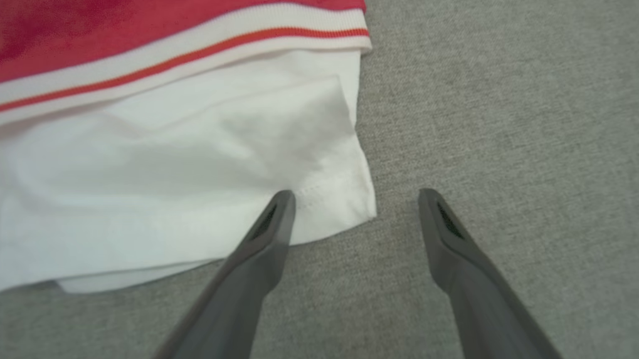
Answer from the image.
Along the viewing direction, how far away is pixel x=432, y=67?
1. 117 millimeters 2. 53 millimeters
1.
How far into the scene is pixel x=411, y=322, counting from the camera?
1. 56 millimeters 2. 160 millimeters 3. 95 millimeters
3.
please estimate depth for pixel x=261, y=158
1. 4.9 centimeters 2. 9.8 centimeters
2.
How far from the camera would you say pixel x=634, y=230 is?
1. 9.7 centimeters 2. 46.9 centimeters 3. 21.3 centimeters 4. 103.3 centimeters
1.
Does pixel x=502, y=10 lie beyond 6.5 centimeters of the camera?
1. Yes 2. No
1.
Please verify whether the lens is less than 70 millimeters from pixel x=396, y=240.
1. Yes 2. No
2.
